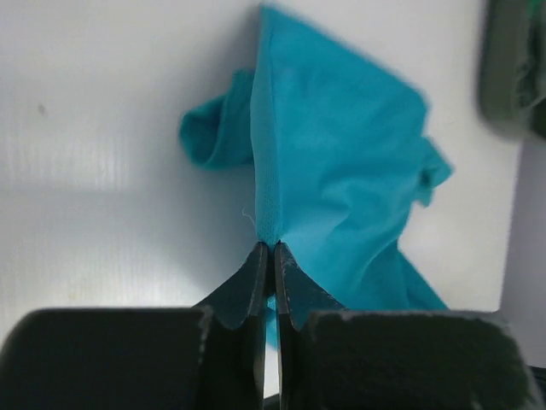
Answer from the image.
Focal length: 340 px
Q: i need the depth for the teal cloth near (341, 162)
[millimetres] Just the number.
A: 344
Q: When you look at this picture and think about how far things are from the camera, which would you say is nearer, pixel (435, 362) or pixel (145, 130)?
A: pixel (435, 362)
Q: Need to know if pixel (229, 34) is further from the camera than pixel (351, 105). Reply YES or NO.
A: NO
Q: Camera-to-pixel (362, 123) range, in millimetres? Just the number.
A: 360
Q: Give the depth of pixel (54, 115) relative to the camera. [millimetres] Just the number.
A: 227
